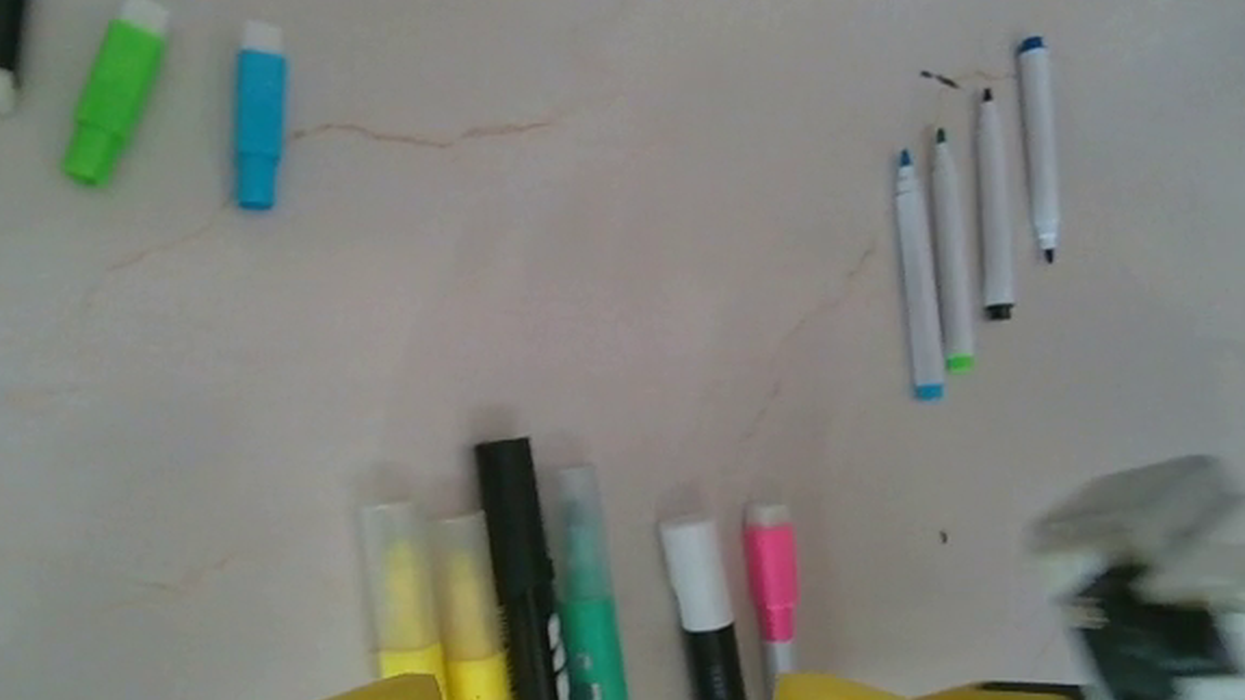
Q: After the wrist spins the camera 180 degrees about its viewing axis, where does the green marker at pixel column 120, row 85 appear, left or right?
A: right
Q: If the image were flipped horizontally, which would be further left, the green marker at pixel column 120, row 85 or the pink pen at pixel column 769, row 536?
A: the pink pen
